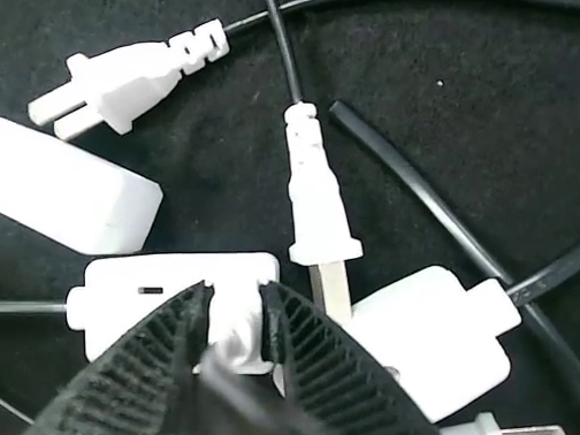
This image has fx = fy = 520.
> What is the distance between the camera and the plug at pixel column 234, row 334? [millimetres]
Approx. 119 millimetres
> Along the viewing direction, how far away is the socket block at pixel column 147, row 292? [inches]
Approx. 5.2 inches
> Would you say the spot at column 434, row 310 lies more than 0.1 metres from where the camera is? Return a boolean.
True
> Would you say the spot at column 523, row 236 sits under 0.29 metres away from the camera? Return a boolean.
True
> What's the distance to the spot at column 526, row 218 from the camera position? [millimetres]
Approx. 131 millimetres
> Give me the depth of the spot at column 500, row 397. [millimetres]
Approx. 135 millimetres
